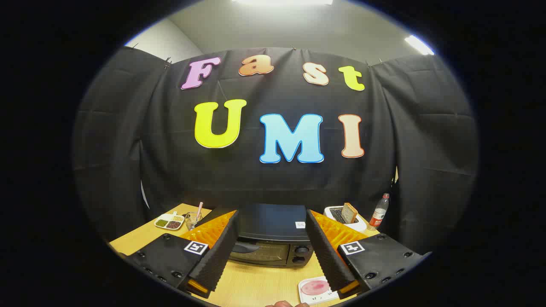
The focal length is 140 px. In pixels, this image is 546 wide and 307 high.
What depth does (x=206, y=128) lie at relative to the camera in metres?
0.680

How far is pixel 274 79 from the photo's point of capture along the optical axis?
0.715 metres

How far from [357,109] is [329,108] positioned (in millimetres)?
221

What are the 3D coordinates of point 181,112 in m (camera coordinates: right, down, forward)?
(-0.597, -0.308, 0.668)

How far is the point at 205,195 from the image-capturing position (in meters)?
0.683

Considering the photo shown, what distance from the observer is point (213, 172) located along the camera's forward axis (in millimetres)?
687

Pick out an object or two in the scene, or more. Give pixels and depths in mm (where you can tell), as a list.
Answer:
- clear glass (193, 219)
- black cloth wall (273, 183): 709 mm
- bottle (379, 212): 454 mm
- handle (244, 247)
- small white tray (316, 291)
- tabletop (264, 281)

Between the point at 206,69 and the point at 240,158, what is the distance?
0.773 m

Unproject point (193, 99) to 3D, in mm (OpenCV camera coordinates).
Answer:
(-522, -403, 675)

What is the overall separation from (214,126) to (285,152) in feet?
1.380

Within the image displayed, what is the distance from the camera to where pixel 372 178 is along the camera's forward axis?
734 millimetres

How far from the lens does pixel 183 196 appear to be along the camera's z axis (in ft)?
2.198

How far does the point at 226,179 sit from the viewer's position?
692 mm

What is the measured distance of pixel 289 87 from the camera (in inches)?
28.36

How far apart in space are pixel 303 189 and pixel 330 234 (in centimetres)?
65.9
